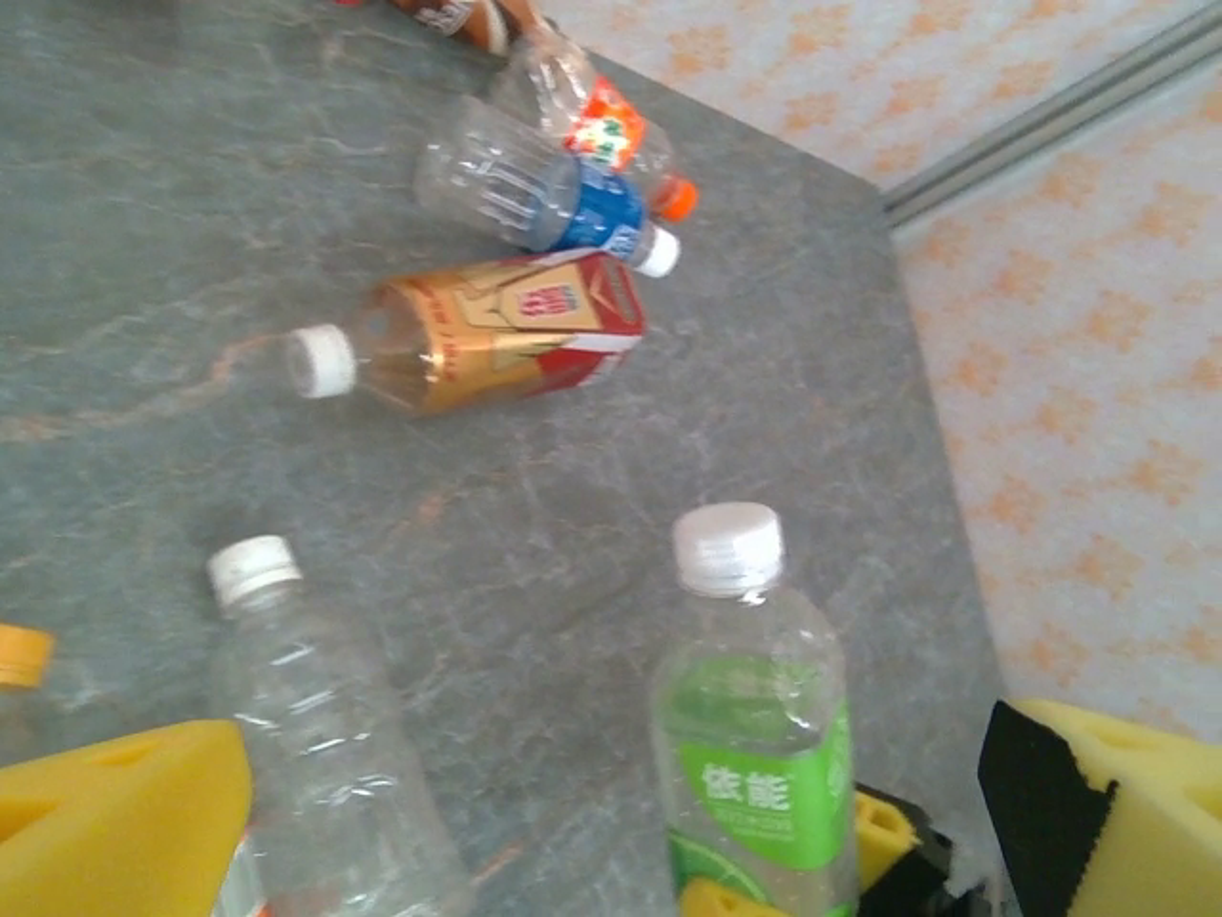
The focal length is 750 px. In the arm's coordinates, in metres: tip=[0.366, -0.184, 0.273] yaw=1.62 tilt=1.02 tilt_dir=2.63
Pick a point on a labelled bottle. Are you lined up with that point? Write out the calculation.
Labelled bottle: pixel (493, 176)
Spot straight below the gripper: (171, 737)
Gap right in the image ≈ 0.089 m
Gap up in the image ≈ 0.270 m
Image right, in the arm's axes = (cos(yaw), sin(yaw)) = (cos(1.62), sin(1.62)) = (-0.049, 0.999)
Image up, in the arm's axes = (-sin(yaw), cos(yaw)) = (-0.999, -0.049)
Move = gap right * image right + gap up * image up = 0.089 * (-0.049, 0.999) + 0.270 * (-0.999, -0.049) = (-0.274, 0.076) m
Target = tip + move = (0.366, -0.184) + (-0.274, 0.076) = (0.092, -0.108) m
Distance to move = sqrt((-0.274)^2 + 0.076^2) = 0.284 m
Lined up (within 0.02 m)? 0.284 >= 0.02, so no
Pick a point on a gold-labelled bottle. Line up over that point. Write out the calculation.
Gold-labelled bottle: pixel (510, 329)
Spot straight below the gripper: (171, 737)
Gap right in the image ≈ 0.099 m
Gap up in the image ≈ 0.179 m
Image right, in the arm's axes = (cos(yaw), sin(yaw)) = (cos(1.62), sin(1.62)) = (-0.049, 0.999)
Image up, in the arm's axes = (-sin(yaw), cos(yaw)) = (-0.999, -0.049)
Move = gap right * image right + gap up * image up = 0.099 * (-0.049, 0.999) + 0.179 * (-0.999, -0.049) = (-0.184, 0.090) m
Target = tip + move = (0.366, -0.184) + (-0.184, 0.090) = (0.182, -0.094) m
Distance to move = sqrt((-0.184)^2 + 0.090^2) = 0.205 m
Lined up to begin with (within 0.02 m)? 0.205 >= 0.02, so no
